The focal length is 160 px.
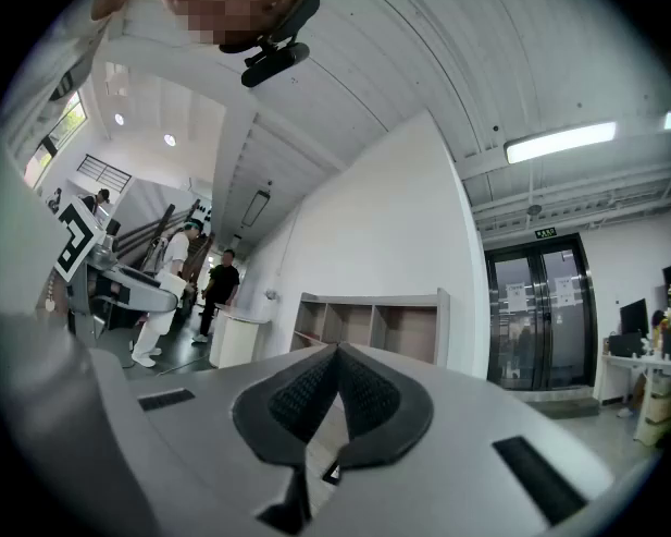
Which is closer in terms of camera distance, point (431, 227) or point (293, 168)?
point (431, 227)

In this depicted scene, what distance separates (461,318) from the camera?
489mm

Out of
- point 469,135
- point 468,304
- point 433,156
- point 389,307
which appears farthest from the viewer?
point 469,135

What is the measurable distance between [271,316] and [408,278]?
1615 mm

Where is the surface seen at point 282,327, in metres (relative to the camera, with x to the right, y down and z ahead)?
(-0.515, 0.569, 1.500)

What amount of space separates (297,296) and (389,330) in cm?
97.6

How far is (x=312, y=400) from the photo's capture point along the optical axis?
8.5 cm

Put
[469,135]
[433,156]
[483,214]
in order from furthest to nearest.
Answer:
[483,214]
[469,135]
[433,156]

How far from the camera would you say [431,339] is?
0.550 meters

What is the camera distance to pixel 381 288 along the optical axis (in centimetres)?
81.3

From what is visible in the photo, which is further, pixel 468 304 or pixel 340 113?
pixel 340 113

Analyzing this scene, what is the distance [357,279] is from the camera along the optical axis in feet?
3.175

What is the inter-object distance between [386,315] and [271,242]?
2894 mm

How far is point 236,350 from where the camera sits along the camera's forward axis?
48.77 inches

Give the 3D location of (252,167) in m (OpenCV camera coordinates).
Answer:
(-1.230, -1.487, 2.037)

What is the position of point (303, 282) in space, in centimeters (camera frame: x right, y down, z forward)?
(-28.5, 12.9, 146.4)

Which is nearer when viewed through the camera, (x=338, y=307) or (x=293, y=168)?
(x=338, y=307)

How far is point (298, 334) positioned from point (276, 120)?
6.168ft

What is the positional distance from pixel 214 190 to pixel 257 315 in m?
2.531

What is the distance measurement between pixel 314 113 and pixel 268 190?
1.526 m

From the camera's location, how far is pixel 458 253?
0.570m

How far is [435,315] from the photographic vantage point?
570 mm

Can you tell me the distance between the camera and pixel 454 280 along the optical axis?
55.4 centimetres
